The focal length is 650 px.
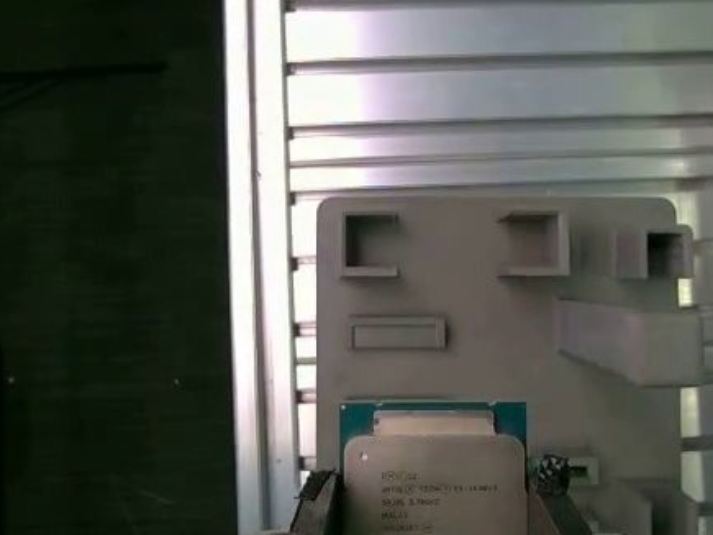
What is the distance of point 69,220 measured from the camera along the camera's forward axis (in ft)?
4.13

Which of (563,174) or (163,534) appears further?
(163,534)

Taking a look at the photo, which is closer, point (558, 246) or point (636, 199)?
point (558, 246)

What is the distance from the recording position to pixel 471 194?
0.39 m

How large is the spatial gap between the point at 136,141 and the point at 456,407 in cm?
120.8

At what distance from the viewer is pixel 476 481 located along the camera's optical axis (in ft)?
0.50

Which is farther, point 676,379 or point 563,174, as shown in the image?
point 563,174

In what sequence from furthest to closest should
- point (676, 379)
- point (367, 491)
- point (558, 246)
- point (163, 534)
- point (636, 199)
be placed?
point (163, 534), point (636, 199), point (558, 246), point (676, 379), point (367, 491)

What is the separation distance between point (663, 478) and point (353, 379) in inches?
7.67

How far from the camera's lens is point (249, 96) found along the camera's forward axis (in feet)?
1.31

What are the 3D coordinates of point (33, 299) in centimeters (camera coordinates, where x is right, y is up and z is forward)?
(-61.0, -6.0, 126.1)

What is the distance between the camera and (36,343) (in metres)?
1.26

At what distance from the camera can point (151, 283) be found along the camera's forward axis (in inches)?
49.25

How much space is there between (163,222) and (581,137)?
3.271ft

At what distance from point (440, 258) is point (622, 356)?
0.478 ft

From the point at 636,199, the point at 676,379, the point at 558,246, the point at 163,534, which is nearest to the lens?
the point at 676,379

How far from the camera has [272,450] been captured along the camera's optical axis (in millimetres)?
398

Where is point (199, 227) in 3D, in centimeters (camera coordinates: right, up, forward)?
(-29.7, 7.7, 124.9)

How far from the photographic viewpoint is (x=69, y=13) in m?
1.26

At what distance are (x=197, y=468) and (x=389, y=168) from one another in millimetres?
1000

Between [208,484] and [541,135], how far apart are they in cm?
104.9

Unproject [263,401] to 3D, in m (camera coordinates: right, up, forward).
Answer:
(-0.056, -0.080, 0.398)

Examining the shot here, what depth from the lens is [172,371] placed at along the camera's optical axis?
4.090 ft
